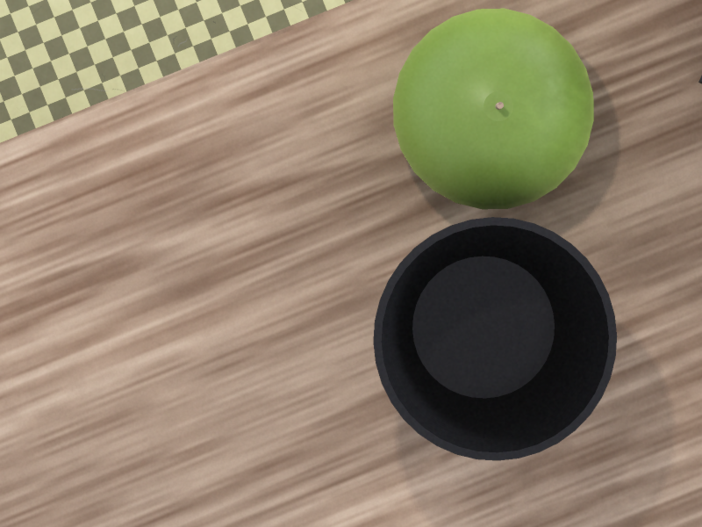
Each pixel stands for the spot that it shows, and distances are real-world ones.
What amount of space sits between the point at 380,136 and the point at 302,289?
69 millimetres

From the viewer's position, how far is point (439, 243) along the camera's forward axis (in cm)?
90.4

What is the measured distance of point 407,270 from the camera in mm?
902

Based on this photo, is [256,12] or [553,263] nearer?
[553,263]

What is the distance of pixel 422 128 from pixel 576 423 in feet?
0.408

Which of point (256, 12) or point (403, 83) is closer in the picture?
point (403, 83)

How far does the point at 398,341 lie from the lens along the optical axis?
0.937 m

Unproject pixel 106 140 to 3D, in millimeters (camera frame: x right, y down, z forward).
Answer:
(-98, -49, 976)

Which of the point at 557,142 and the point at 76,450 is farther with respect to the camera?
the point at 76,450

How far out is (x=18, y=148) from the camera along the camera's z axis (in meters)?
0.976

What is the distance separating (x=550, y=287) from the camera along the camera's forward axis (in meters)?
0.961

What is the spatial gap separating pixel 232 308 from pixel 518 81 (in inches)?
6.16

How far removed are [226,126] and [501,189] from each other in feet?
0.406

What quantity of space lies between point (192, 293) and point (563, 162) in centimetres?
16.3

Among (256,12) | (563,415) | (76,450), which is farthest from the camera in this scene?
(256,12)

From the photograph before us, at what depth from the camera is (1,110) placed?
5.385ft

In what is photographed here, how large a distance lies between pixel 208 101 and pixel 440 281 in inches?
4.62

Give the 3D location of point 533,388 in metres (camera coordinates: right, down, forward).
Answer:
(0.072, 0.049, 0.963)

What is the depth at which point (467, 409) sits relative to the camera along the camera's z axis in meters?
0.954

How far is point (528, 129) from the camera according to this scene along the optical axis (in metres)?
0.906

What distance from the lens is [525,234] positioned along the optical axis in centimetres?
90.5

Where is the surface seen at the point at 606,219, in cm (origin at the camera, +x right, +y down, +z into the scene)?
(10.2, -1.8, 97.7)

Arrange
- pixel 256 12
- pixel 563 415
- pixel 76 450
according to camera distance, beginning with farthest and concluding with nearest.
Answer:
pixel 256 12 > pixel 76 450 > pixel 563 415
